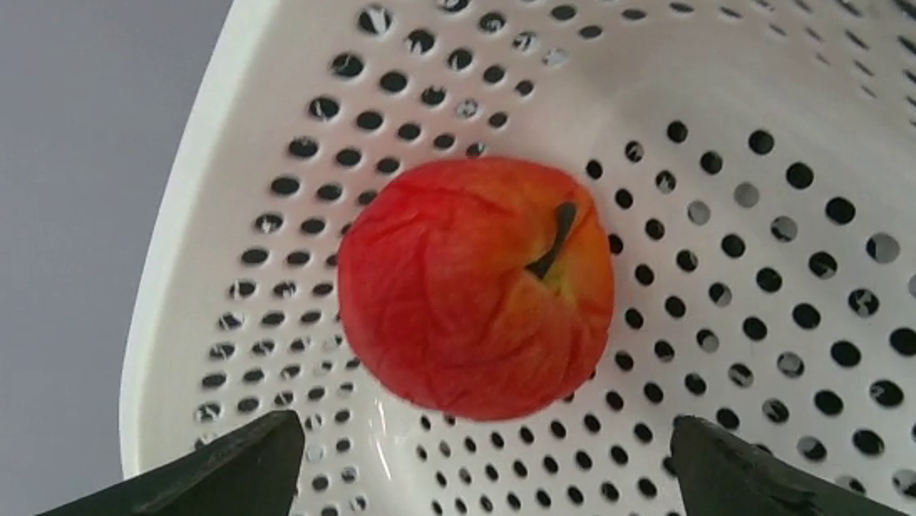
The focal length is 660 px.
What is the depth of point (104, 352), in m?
0.313
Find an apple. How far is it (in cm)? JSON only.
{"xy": [476, 287], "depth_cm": 13.2}
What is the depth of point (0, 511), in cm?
34.3
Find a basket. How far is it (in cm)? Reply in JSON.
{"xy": [178, 361], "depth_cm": 18.2}
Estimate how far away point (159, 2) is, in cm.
22.7
